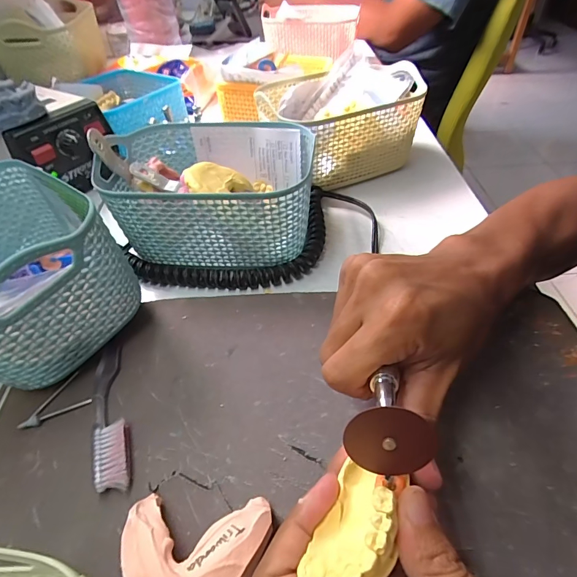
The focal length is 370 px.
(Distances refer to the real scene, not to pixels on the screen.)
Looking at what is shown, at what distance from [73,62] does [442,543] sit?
0.648m

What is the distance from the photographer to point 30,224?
0.330 m

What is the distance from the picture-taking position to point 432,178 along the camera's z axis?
1.357 ft

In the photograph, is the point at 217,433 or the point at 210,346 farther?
the point at 210,346

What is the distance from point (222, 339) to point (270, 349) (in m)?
0.037

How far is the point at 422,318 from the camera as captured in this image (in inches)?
6.56

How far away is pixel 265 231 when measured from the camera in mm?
285

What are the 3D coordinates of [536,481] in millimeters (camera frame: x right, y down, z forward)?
(132, 103, 195)

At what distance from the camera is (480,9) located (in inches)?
32.75

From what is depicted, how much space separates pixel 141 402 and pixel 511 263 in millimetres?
251

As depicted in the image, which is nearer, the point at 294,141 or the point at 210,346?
the point at 210,346

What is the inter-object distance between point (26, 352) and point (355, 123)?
316mm

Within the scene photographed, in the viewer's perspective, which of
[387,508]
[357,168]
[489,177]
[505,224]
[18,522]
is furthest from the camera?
[489,177]

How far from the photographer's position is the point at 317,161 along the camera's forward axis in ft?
1.200

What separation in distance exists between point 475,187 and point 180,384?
1687 millimetres

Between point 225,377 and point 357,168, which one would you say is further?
point 357,168

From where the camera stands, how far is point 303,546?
0.138 metres

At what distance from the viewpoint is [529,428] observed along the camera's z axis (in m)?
0.215

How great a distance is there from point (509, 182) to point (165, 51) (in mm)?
1718

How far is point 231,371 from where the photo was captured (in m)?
0.256

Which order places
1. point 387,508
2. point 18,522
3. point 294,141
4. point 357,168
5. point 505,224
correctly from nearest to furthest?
point 387,508 → point 18,522 → point 505,224 → point 294,141 → point 357,168

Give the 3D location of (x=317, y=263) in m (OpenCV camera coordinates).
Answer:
(0.026, -0.022, 0.329)

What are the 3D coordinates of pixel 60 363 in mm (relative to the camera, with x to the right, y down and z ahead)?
(-143, 47, 238)
